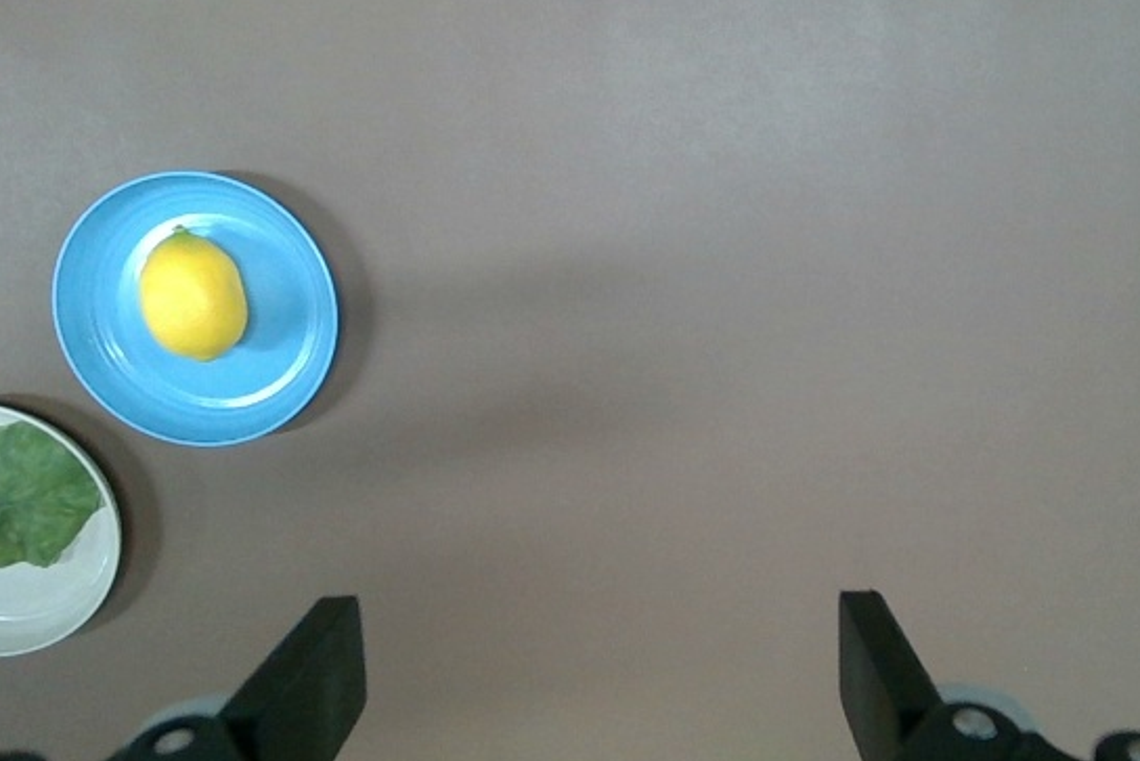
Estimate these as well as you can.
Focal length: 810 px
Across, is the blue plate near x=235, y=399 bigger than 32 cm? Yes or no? No.
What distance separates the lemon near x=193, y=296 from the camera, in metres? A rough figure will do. 0.53 m.
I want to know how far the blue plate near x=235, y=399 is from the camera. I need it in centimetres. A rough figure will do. 59 cm.
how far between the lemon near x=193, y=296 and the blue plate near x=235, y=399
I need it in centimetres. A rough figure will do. 10 cm.
